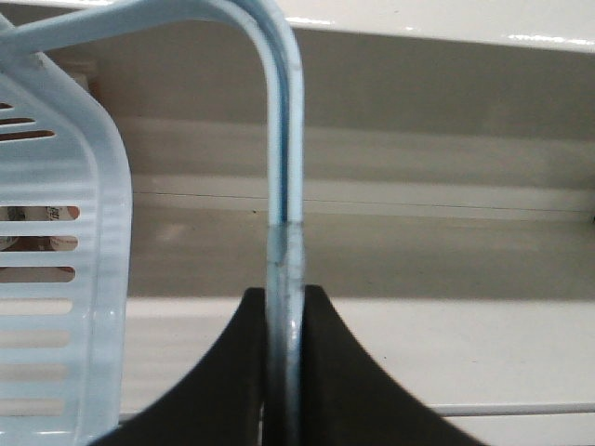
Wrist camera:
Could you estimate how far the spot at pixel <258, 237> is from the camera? 57.2 cm
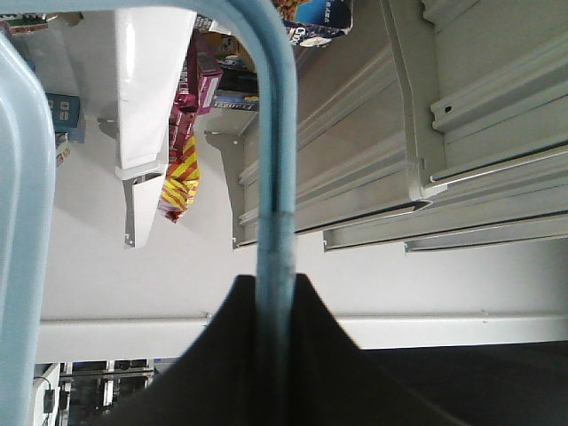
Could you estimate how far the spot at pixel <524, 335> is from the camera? 176.4 cm
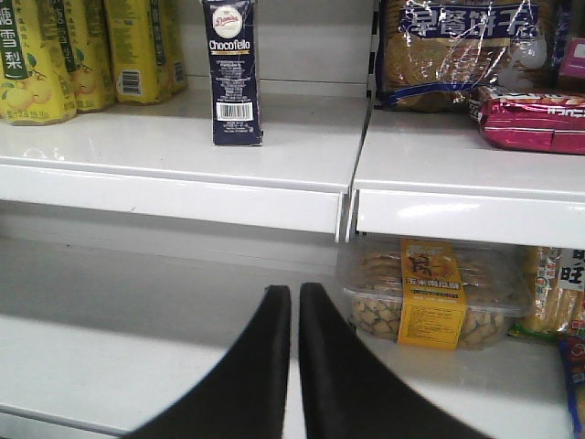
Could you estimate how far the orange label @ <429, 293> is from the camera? 55.2 cm
